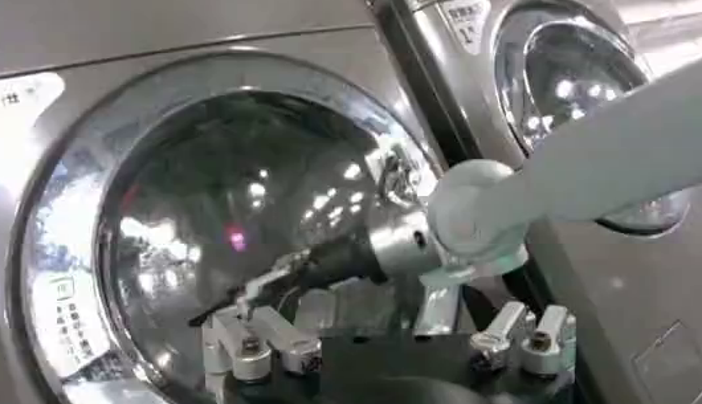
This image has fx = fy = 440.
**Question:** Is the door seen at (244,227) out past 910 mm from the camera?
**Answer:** no

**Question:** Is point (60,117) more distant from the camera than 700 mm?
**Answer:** no

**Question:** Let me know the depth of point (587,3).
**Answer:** 1081 mm

